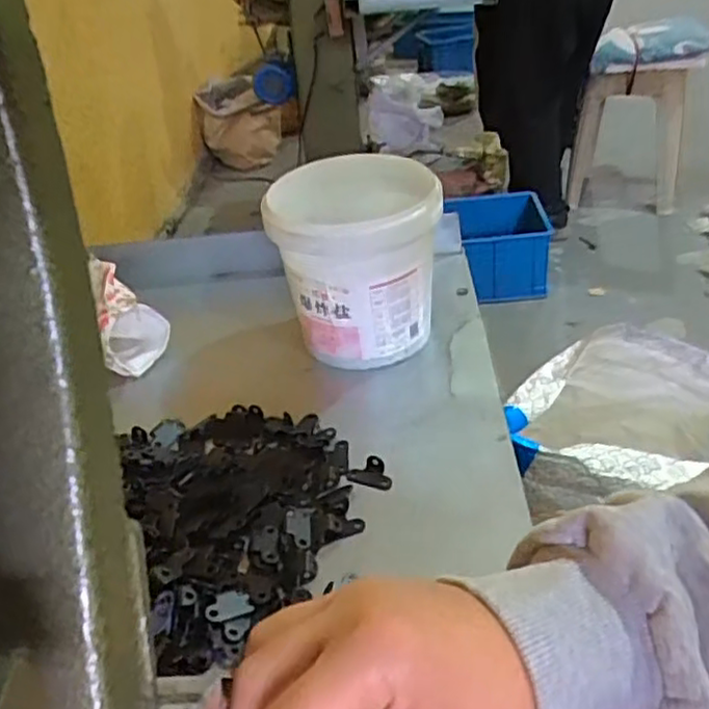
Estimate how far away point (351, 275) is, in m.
0.486
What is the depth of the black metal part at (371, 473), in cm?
45.0
